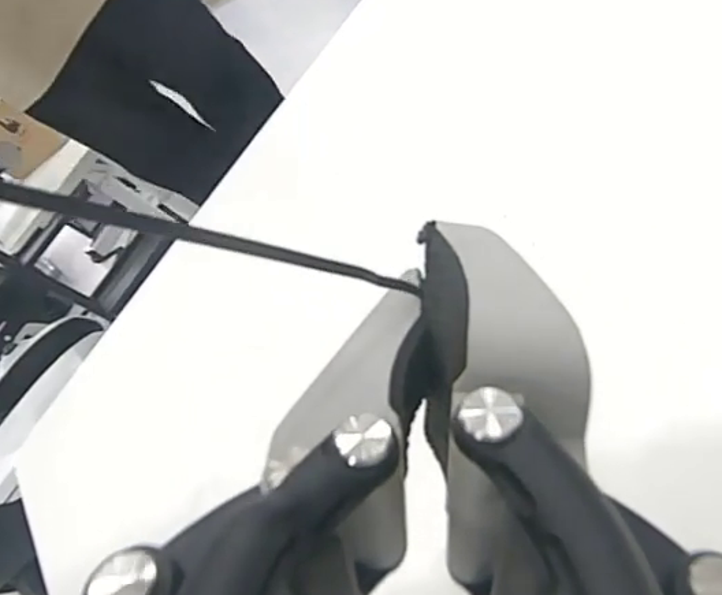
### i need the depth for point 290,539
~0.076 meters

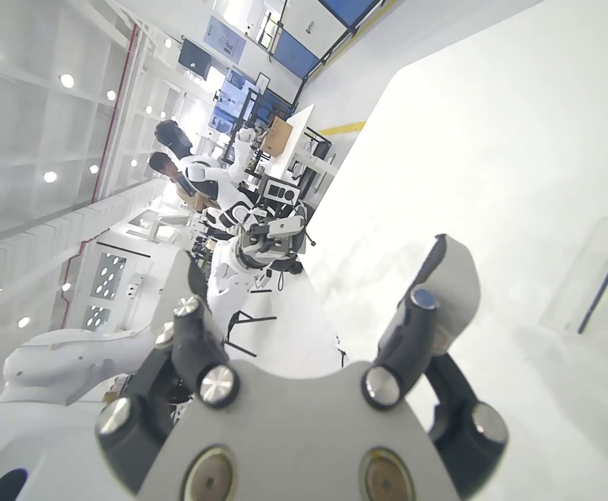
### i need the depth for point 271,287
~2.740 meters

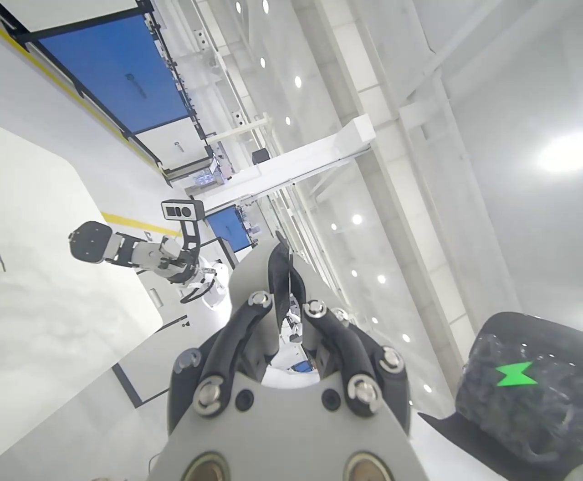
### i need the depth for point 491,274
~2.374 meters

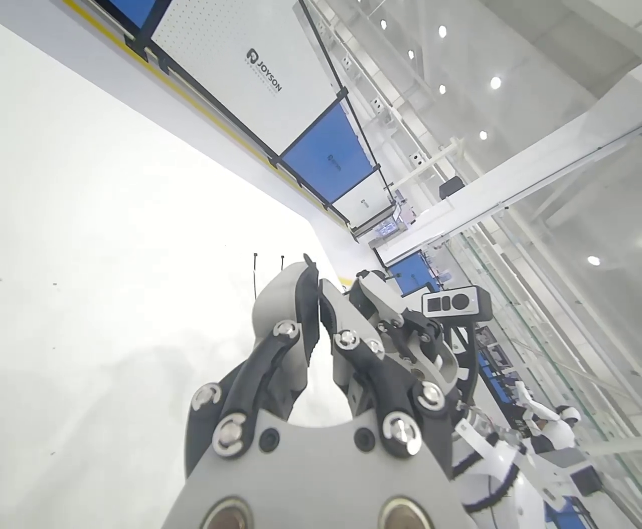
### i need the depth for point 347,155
~2.530 meters

